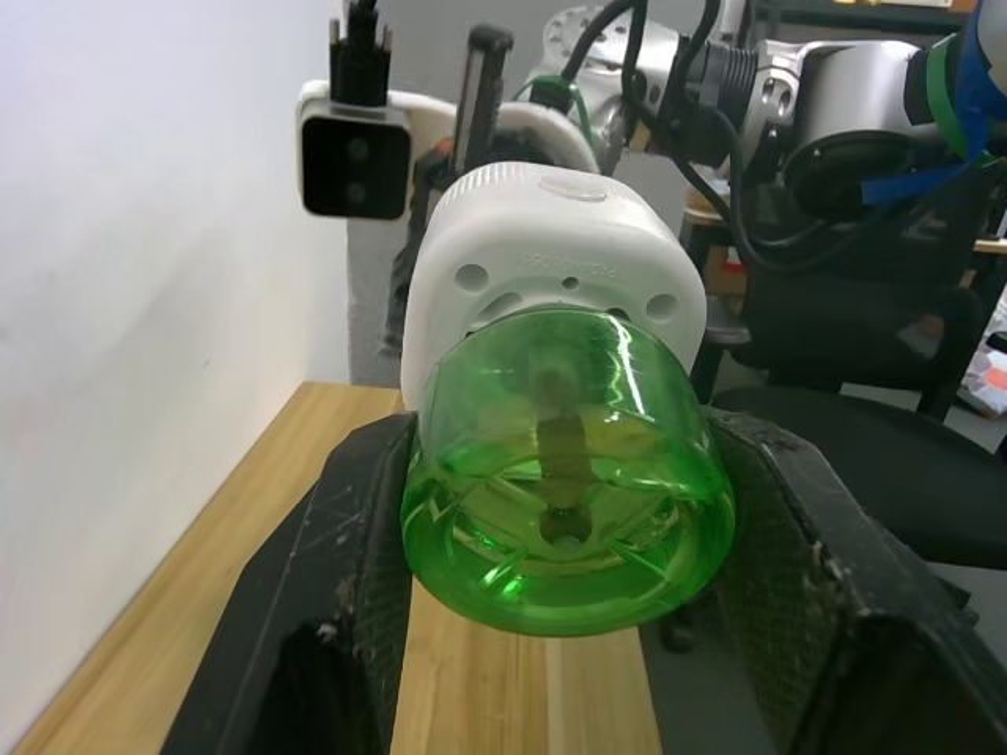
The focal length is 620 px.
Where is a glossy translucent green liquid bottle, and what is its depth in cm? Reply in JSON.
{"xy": [568, 510], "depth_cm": 7.7}
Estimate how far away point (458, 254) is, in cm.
9.8
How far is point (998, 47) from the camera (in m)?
0.232
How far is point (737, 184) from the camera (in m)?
0.300
